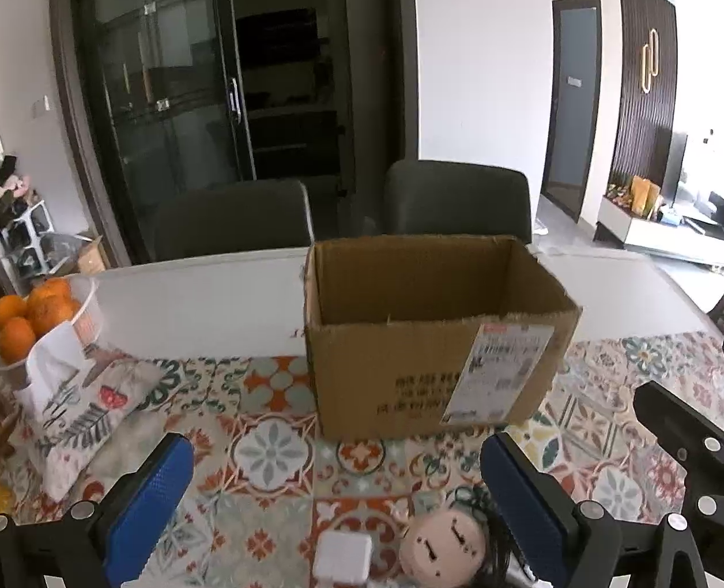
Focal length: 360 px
depth of the surface at [143, 169]
Reply in plain English. Depth: 1.42 m.
Quick one: depth of the surface at [150, 203]? Reply in plain English. The surface at [150, 203] sits about 1.54 m away.
Looking at this photo, what's the depth of the surface at [574, 265]? Reply in plain English. Around 0.64 m.
is the surface at [564, 213] closer than 6 m to the camera yes
Please compute the straight-line distance between the surface at [496, 372] and the surface at [150, 203]. Reply in plain English. About 1.80 m.
From this vantage point, how far off is the surface at [216, 113]? Reply in plain English. Somewhere near 1.32 m.
